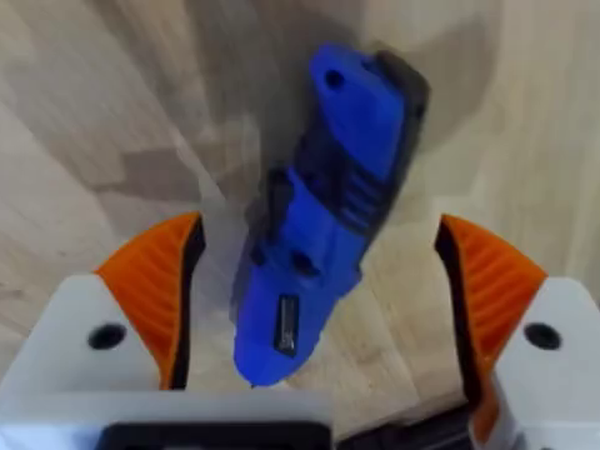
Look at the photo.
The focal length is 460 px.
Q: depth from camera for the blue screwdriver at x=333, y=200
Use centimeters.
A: Around 17 centimeters
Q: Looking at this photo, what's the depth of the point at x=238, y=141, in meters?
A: Around 0.20 meters
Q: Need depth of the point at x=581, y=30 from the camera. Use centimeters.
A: Around 20 centimeters
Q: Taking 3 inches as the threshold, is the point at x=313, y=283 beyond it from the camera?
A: Yes
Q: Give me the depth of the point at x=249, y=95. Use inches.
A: Around 7 inches
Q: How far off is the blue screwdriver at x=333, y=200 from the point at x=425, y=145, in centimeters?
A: Around 8 centimeters
